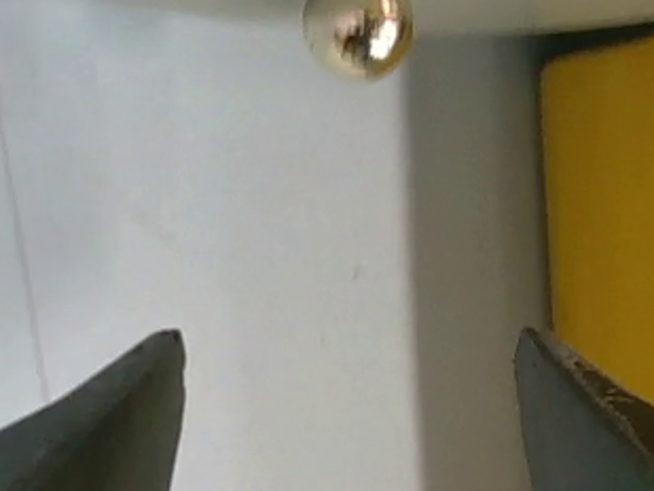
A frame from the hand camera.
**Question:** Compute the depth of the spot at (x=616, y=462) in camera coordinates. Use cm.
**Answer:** Around 9 centimetres.

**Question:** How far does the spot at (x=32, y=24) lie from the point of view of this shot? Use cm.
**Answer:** The spot at (x=32, y=24) sits about 18 centimetres away.

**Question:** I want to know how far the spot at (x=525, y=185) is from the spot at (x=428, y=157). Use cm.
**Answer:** Roughly 5 centimetres in a straight line.

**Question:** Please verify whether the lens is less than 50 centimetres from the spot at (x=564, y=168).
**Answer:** Yep

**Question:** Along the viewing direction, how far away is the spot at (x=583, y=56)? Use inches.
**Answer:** Looks like 11 inches.

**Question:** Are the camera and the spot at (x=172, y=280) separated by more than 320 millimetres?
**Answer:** Nope

